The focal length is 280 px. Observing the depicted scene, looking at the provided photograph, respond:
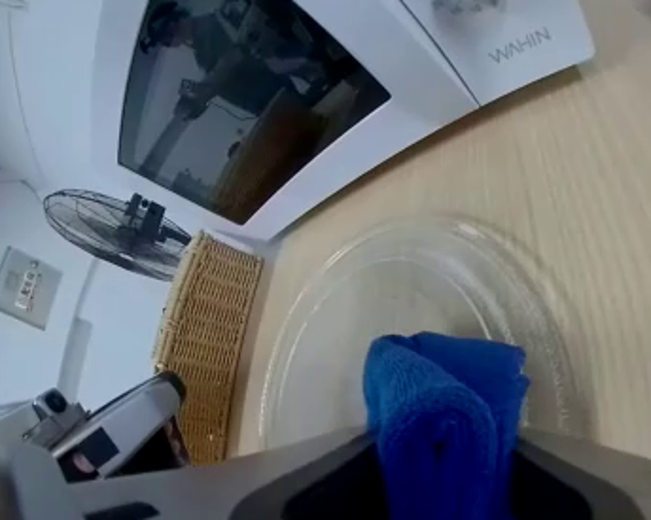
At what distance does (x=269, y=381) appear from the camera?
262 mm

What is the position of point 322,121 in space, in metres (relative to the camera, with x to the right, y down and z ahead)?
(-0.007, -0.105, 0.219)

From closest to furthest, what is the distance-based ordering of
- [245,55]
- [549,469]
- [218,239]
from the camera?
[549,469], [245,55], [218,239]

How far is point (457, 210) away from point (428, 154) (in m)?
0.08

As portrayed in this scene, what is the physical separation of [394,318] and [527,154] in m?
0.13

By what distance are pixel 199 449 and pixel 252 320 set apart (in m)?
0.17

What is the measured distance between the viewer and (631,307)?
0.06 meters

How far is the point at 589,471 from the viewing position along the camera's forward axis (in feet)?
0.13

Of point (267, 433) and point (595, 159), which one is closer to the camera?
point (595, 159)

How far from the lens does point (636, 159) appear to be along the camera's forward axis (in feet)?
0.25

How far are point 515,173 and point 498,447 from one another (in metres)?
0.14

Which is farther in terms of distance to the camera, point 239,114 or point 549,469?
point 239,114

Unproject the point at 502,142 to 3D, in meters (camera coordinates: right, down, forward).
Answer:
(0.105, -0.079, 0.152)

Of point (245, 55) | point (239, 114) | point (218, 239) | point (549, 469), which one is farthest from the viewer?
point (218, 239)

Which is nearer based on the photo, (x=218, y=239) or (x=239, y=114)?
(x=239, y=114)

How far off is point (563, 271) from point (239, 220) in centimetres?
35.9

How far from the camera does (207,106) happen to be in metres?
0.23

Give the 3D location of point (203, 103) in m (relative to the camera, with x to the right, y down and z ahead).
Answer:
(-0.104, -0.124, 0.230)

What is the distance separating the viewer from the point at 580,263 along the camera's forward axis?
0.283 feet

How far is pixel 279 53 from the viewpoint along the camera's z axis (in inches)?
7.03

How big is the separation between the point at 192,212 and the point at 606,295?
0.42 metres

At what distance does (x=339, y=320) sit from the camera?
21.3cm

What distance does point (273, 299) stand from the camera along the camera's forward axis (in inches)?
13.84
